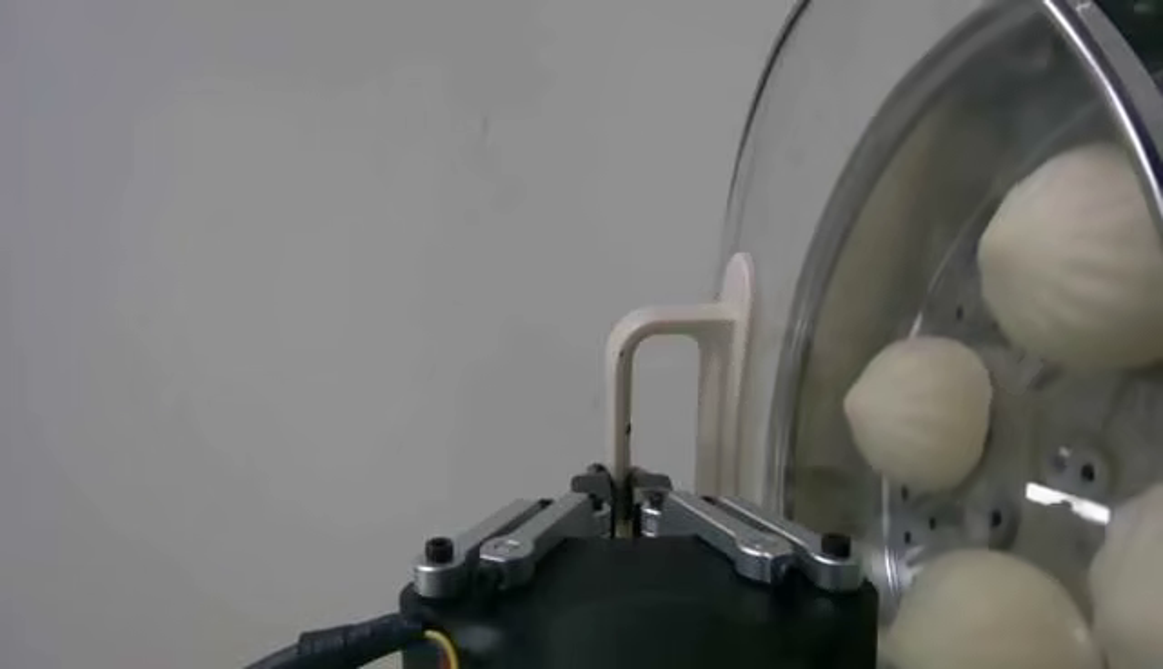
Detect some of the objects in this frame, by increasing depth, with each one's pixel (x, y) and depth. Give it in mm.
white steamed bun: [1071, 259]; 198 mm
white steamed bun: [918, 413]; 276 mm

